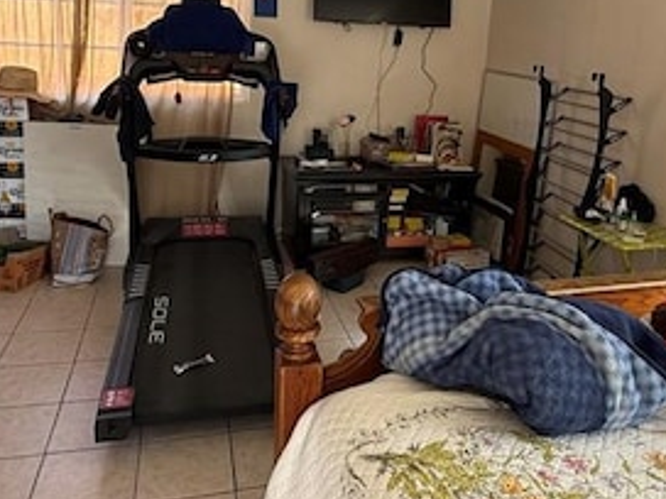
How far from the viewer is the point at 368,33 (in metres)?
4.02

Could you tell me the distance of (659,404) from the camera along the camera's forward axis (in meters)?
1.29

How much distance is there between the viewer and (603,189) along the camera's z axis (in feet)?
9.42

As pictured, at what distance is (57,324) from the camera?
3.08 m

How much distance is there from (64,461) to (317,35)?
286 centimetres

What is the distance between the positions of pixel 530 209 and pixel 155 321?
7.18 feet

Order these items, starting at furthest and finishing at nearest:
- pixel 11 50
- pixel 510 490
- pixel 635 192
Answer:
pixel 11 50 > pixel 635 192 > pixel 510 490

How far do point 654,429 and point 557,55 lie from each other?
109 inches

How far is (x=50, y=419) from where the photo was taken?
2387 millimetres

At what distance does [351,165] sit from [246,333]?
1521 mm

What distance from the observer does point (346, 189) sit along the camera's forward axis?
3.71 metres

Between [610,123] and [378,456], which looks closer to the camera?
[378,456]

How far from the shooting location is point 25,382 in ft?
8.53

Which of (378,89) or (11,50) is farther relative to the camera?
(378,89)

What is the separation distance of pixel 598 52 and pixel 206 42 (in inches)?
82.6

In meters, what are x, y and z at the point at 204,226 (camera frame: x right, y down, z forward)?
(-0.72, -0.16, 3.61)

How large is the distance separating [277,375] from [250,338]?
4.31 feet

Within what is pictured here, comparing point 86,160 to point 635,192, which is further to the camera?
point 86,160

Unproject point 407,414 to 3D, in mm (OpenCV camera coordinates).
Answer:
(157, 324, 1260)

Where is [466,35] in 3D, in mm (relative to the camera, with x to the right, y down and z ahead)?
(963, -1538, 4190)

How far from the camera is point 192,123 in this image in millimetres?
3891

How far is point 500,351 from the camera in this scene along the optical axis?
4.09 ft

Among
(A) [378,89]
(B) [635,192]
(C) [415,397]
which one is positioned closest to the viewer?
(C) [415,397]
